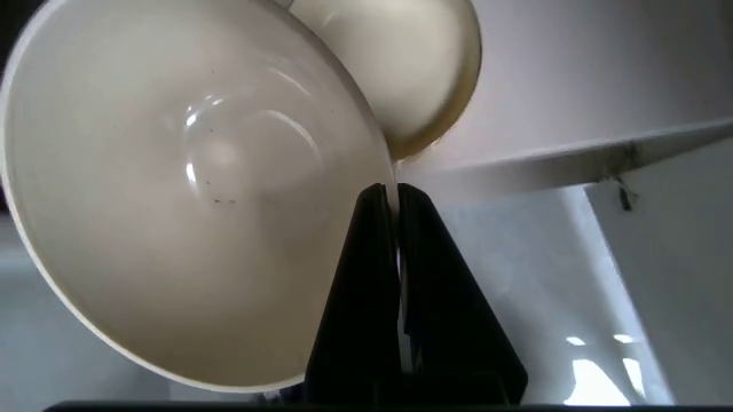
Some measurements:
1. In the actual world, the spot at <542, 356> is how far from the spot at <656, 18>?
About 0.517m
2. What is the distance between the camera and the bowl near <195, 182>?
About 0.197m
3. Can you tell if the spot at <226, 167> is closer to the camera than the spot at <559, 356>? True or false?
True
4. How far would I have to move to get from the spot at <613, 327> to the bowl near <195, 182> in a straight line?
About 0.615m
